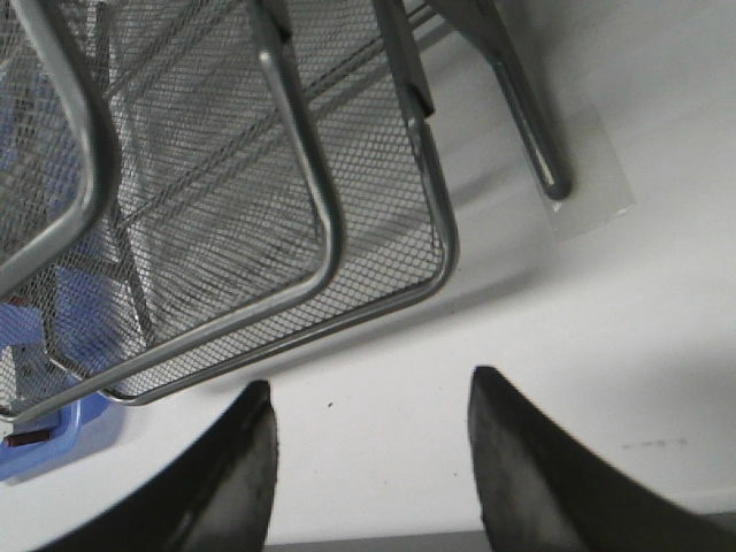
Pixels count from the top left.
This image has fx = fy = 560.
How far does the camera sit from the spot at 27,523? Roughly 49.2 cm
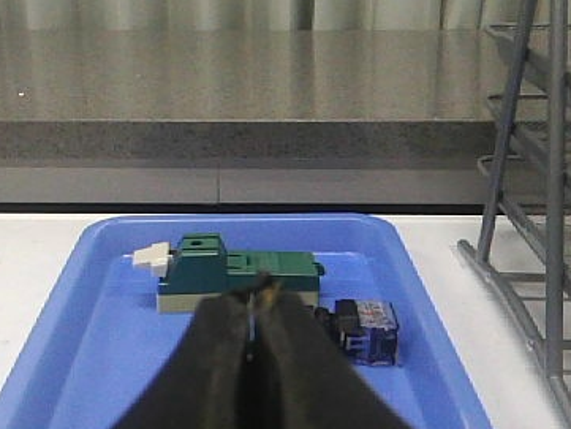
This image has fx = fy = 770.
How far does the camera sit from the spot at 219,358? Roughly 9.6 cm
